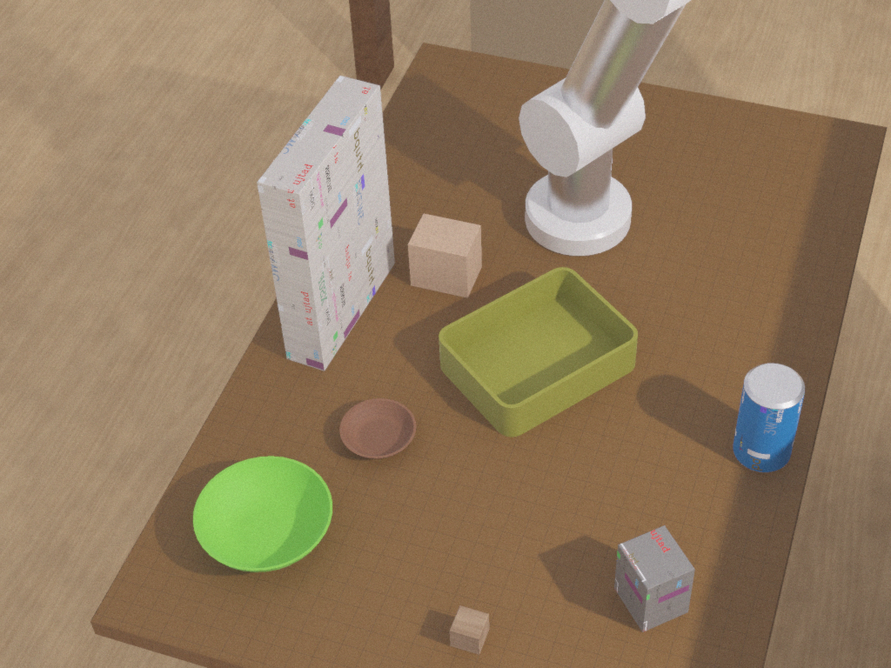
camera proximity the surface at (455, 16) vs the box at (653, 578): The box at (653, 578).
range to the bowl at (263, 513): 5.6 feet.
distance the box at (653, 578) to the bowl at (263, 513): 1.5 feet.
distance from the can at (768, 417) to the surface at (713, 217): 1.4 feet.
